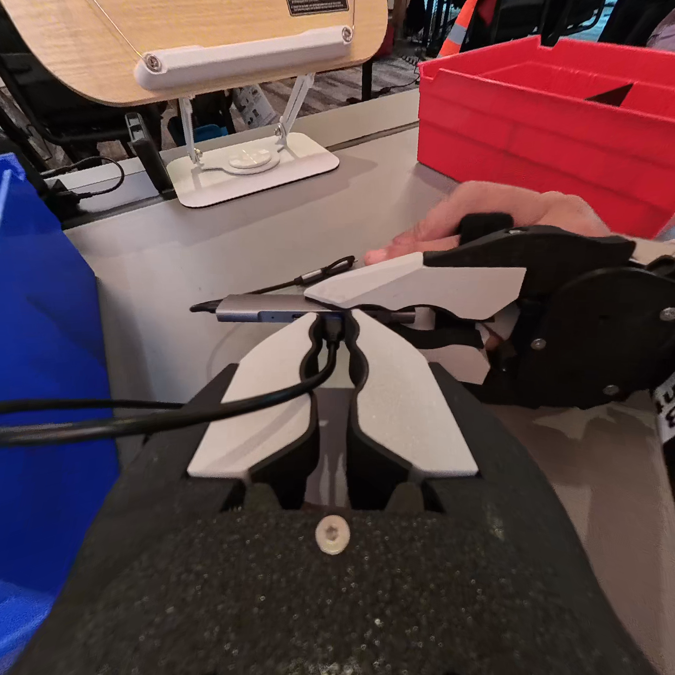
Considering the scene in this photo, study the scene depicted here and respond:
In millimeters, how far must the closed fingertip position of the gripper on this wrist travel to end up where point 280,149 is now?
417

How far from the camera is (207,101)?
1593mm

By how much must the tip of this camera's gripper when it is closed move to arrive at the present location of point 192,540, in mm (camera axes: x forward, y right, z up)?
(-95, -23, -45)

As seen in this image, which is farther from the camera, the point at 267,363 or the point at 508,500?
the point at 267,363

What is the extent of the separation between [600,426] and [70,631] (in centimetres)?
24.0

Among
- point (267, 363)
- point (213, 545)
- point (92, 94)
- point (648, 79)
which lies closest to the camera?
point (213, 545)

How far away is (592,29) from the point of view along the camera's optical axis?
3.703 meters

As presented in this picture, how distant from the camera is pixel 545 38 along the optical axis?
7.384ft

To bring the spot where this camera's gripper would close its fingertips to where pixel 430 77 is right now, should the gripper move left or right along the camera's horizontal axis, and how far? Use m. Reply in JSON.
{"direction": "right", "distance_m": 0.113}

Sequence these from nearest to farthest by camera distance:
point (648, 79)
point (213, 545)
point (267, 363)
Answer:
point (213, 545) < point (267, 363) < point (648, 79)

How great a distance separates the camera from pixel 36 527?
9.4 cm

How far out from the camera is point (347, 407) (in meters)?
0.188

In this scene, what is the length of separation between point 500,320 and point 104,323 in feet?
0.985

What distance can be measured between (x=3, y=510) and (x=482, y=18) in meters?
3.248

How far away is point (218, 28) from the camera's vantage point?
0.257 meters

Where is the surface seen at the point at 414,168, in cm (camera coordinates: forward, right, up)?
(39.4, 10.7, 23.5)

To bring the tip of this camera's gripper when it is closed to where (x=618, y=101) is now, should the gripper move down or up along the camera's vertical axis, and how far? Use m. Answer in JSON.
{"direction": "up", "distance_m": 0.270}

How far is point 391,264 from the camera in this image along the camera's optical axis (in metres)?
0.132

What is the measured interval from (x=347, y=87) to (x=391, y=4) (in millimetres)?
2579

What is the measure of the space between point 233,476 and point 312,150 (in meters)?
0.493

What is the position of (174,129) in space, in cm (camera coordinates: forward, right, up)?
(172.3, -99.1, 126.5)

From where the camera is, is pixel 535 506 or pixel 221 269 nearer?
pixel 535 506

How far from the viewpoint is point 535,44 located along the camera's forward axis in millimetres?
385

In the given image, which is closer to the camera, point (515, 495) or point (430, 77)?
point (515, 495)

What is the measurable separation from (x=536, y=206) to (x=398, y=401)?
0.130m

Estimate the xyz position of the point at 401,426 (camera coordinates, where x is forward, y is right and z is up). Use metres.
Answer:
(0.073, 0.017, -0.023)

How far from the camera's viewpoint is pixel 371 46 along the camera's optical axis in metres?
0.320
